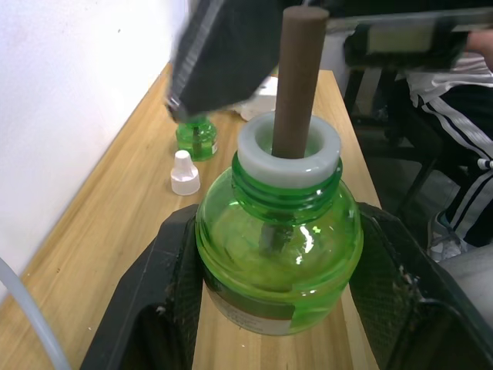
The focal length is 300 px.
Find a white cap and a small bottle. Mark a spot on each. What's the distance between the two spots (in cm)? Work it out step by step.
White cap: at (185, 172), depth: about 28.8 cm
Small bottle: at (277, 253), depth: about 6.6 cm
Gap across the image: about 7.0 cm
Depth gap = 28.8 - 6.6 = 22.2 cm
Straight-line distance = sqrt(gap across the image^2 + depth gap^2) = sqrt(7.0^2 + 22.2^2) = 23.3 cm
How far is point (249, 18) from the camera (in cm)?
7.2
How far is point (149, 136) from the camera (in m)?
0.37
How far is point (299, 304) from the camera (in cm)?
6.8
